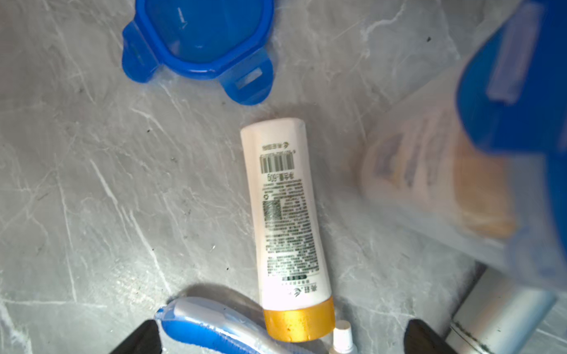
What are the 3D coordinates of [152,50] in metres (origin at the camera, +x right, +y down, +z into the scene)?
(-0.080, -0.072, 0.170)

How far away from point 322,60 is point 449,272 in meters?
0.152

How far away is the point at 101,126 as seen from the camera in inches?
7.18

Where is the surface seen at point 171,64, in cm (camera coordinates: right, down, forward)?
(-6.8, -6.3, 16.7)

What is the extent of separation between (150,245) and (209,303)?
0.173 feet

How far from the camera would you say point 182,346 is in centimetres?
18.2

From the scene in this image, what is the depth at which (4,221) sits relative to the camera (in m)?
0.182

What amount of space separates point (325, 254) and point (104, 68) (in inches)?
7.28

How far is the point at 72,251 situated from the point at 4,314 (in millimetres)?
60

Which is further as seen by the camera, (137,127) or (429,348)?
(137,127)

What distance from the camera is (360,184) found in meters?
0.180

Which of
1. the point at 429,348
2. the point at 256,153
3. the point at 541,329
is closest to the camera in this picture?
the point at 429,348

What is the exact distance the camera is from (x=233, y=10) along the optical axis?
17.3 centimetres

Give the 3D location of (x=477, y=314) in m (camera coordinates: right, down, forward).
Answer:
(0.111, 0.074, 0.161)

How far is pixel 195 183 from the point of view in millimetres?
182

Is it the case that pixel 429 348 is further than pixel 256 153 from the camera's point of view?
No

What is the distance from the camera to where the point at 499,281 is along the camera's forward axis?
161mm

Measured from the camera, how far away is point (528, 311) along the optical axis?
151 mm

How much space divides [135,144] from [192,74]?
0.189 feet

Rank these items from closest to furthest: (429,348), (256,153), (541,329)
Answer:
1. (429,348)
2. (256,153)
3. (541,329)

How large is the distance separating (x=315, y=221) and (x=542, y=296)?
0.417ft

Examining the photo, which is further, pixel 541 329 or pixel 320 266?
pixel 541 329

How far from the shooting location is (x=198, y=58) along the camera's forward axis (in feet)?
0.556
